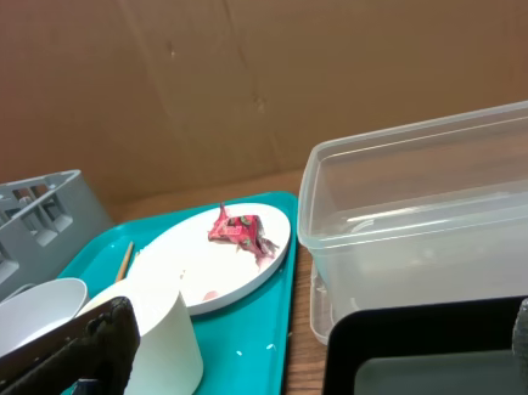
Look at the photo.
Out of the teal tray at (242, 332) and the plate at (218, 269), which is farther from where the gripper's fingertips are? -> The plate
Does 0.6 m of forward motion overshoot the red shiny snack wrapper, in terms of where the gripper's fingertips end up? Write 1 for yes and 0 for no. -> 1
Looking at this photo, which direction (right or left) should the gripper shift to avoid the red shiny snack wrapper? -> Right
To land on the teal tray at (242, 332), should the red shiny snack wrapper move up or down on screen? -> Down
